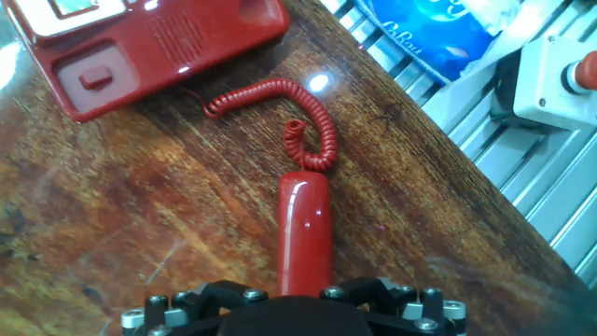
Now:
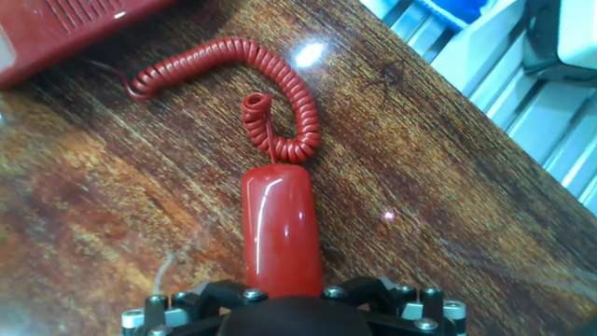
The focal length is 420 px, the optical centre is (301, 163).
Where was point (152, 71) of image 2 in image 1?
[223, 98]
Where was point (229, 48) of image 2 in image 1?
[278, 86]
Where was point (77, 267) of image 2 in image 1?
[156, 233]
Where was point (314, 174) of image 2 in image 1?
[330, 180]
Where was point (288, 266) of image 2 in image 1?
[309, 243]
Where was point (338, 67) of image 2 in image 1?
[353, 104]
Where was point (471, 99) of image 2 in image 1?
[449, 135]
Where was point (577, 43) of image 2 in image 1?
[525, 103]
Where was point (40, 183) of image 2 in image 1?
[135, 171]
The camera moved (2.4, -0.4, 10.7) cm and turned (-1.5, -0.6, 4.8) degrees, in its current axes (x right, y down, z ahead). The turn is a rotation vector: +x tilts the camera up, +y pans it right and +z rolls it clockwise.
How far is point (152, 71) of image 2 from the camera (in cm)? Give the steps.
Match in image 1: (223, 98)
Lens distortion: small
Corrected for the turn = (223, 98) rotated by (1.5, 0.6, -4.8) degrees = (222, 93)
Parallax in x = 222 - 152 = 70 px
Pixels from centre = 222 - 301 = -79 px
Depth = (focal length * move right - pixels from centre * move ahead) / parallax = (420 * 2.4 - (-79) * 10.7) / 70 = (1008 - (-845.3)) / 70 = 1853.3 / 70 = 26.5 cm
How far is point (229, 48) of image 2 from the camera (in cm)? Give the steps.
Match in image 1: (278, 86)
Lens distortion: small
Corrected for the turn = (278, 86) rotated by (1.5, 0.6, -4.8) degrees = (275, 77)
Parallax in x = 275 - 229 = 46 px
Pixels from centre = 275 - 301 = -26 px
Depth = (focal length * move right - pixels from centre * move ahead) / parallax = (420 * 2.4 - (-26) * 10.7) / 46 = (1008 - (-278.2)) / 46 = 1286.2 / 46 = 28.0 cm
